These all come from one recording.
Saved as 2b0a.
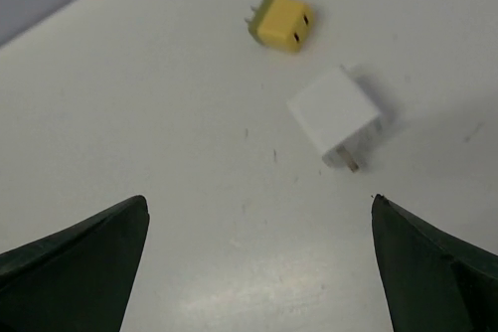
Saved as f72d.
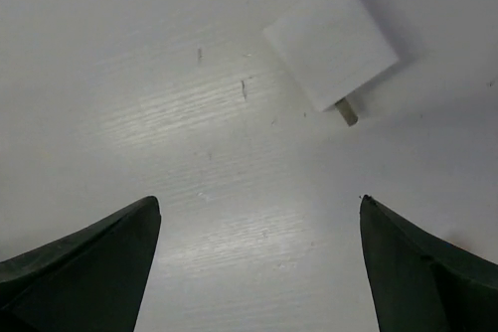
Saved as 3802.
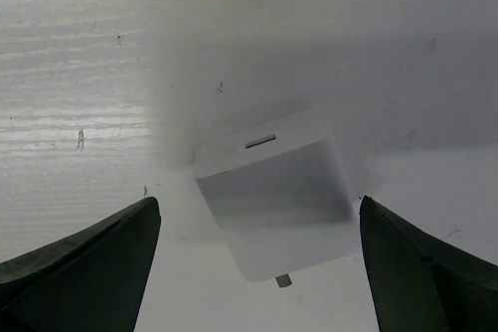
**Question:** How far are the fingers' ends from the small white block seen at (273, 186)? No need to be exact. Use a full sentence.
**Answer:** The gap between the jaw tips and the small white block seen at (273, 186) is about 14 millimetres.

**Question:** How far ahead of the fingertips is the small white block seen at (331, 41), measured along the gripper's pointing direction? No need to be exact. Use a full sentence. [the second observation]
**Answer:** The gripper's remaining advance to be level with the small white block seen at (331, 41) is 94 millimetres.

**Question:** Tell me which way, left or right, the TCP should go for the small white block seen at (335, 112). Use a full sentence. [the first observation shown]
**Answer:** For alignment with the small white block seen at (335, 112), the direction of travel is right.

